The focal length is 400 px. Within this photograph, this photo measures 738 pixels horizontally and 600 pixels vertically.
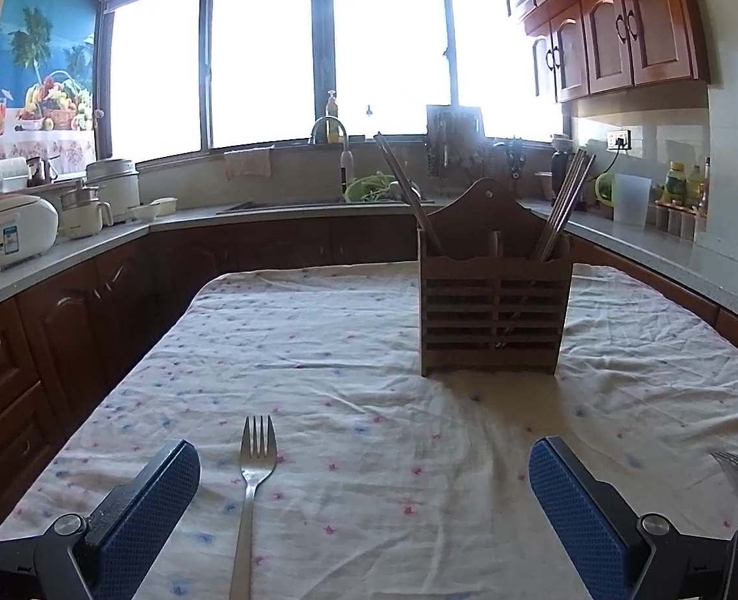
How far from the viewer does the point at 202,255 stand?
1.402 m

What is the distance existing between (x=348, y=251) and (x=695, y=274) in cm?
109.1

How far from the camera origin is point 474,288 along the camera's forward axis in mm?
356

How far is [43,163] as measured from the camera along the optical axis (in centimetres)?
128.0

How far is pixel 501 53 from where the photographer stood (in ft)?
5.962

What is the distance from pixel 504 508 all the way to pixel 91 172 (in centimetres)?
193.6

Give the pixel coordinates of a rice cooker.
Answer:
(8,233)

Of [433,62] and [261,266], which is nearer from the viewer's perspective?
[261,266]

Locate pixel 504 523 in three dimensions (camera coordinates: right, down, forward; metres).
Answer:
(0.083, 0.134, 0.207)

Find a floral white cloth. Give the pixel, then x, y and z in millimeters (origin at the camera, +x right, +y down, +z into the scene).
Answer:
(380, 353), at (13, 57, 428)

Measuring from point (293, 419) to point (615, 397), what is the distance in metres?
0.296

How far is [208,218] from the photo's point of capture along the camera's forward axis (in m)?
1.356

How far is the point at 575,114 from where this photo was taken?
71.80 inches

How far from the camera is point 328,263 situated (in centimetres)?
142.6

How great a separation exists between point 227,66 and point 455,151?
1.326m

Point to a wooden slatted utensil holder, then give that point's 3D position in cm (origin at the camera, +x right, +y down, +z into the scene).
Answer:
(495, 314), at (11.7, 1.3, 36.3)

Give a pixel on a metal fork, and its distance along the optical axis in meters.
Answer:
(248,530), 0.205 meters

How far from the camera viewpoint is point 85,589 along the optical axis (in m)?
0.041

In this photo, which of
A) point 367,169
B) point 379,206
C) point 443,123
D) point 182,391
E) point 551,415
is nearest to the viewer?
point 551,415

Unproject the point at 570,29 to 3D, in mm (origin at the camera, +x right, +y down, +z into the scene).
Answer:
(835, -1131, 1239)

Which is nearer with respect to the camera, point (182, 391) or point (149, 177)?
point (182, 391)
